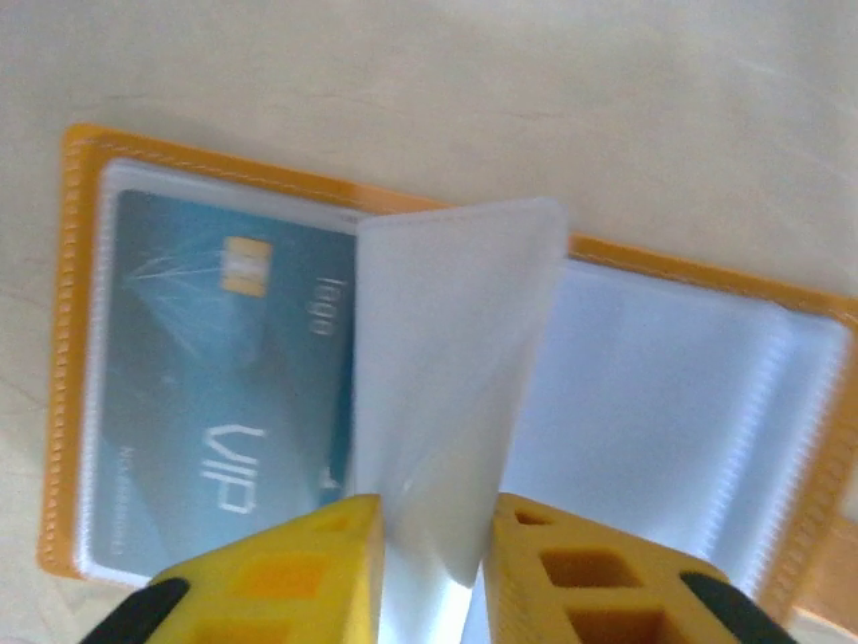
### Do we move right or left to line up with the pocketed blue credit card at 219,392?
left

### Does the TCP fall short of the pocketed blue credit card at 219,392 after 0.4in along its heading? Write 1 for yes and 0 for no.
1

